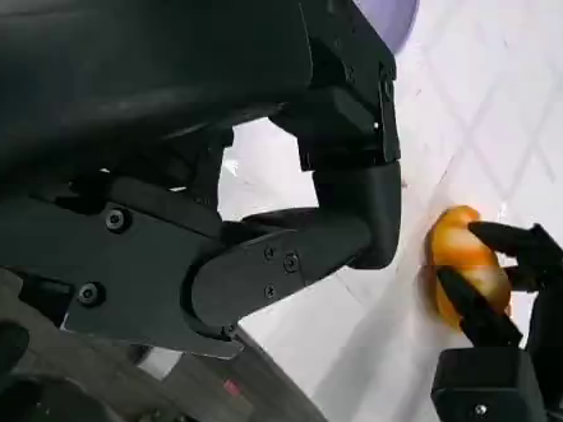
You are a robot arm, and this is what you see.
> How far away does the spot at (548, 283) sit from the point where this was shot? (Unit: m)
0.320 m
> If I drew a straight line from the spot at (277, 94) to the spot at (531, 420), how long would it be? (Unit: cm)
22.9 cm
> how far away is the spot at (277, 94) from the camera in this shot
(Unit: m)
0.081 m
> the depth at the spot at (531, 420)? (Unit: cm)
23.2 cm
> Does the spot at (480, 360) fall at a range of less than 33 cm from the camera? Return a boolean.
true
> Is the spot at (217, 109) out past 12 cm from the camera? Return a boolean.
false
